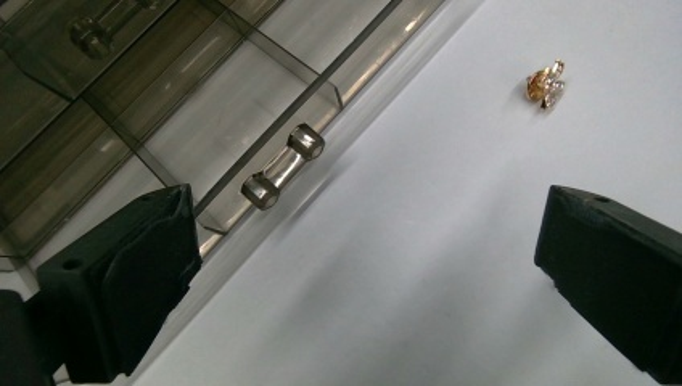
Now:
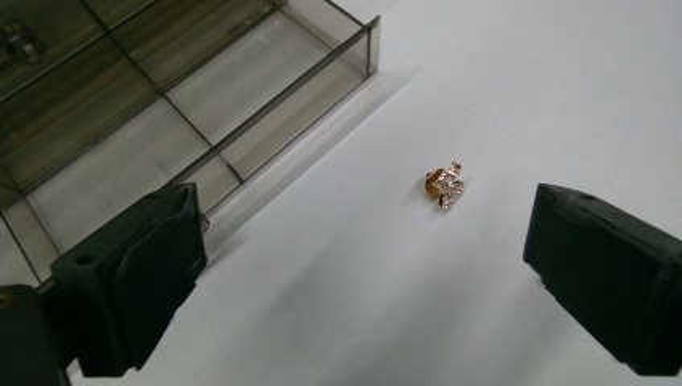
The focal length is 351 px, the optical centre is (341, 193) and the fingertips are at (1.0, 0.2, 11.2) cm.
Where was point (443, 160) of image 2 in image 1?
[544, 62]
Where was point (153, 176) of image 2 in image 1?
[254, 113]
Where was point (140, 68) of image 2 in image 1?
[230, 8]
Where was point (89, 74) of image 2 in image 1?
[181, 23]
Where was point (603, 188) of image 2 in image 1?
out of view
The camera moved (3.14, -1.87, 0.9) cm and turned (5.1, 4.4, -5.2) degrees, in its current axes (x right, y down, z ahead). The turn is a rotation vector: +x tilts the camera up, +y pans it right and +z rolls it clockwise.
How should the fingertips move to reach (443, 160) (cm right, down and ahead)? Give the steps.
Match in image 1: (544, 62)
Lens distortion: small
Corrected for the turn = (544, 62) rotated by (-5.1, -4.4, 5.2) degrees = (514, 117)
Parallax in x = 514 − 443 = 71 px
Pixels from centre = 514 − 341 = 173 px
Depth = (focal length × move right − pixels from centre × move ahead) / parallax = (351 × 3.14 − 173 × 0.9) / 71 = (1102.14 − 155.7) / 71 = 946.44 / 71 = 13.3 cm
Right of the camera = (x − centre x) × depth / focal length = (443 − 341) × 13.3 / 351 = 3.9 cm
Down from the camera = (y − centre y) × depth / focal length = (160 − 193) × 13.3 / 351 = -1.3 cm
From the fingertips = (right, down, depth) − fingertips = (3.9, -1.3, 13.3) − (1.0, 0.2, 11.2) = (2.9, -1.5, 2.1) cm
If I closed now, would that point be between the fingertips? no
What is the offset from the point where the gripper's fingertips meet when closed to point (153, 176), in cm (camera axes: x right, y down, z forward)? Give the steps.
Match in image 1: (254, 113)
Lens distortion: small
Corrected for the turn = (254, 113) rotated by (-5.1, -4.4, 5.2) degrees = (233, 135)
Parallax in x = 233 − 153 = 80 px
Pixels from centre = 233 − 341 = -108 px
Depth = (focal length × move right − pixels from centre × move ahead) / parallax = (351 × 3.14 − (-108) × 0.9) / 80 = (1102.14 − (-97.2)) / 80 = 1199.34 / 80 = 15.0 cm
Right of the camera = (x − centre x) × depth / focal length = (153 − 341) × 15.0 / 351 = -8.0 cm
Down from the camera = (y − centre y) × depth / focal length = (176 − 193) × 15.0 / 351 = -0.7 cm
From the fingertips = (right, down, depth) − fingertips = (-8.0, -0.7, 15.0) − (1.0, 0.2, 11.2) = (-9.0, -0.9, 3.8) cm
If I closed now, would that point be between the fingertips? no
